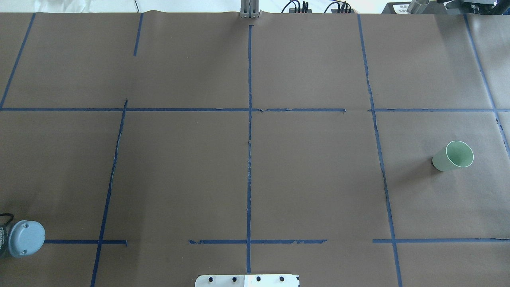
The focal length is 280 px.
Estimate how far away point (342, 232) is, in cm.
76.6
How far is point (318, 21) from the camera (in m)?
1.028
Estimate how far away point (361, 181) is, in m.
0.819
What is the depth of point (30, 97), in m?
0.900
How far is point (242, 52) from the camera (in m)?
0.975
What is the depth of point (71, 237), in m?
0.755
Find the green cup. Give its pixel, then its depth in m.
(457, 153), 0.806 m
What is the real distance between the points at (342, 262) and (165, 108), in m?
0.692
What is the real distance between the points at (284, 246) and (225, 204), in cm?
19.7
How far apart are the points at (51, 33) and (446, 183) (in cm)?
141.0
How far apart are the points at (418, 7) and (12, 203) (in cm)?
151.2
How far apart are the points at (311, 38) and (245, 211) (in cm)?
64.7
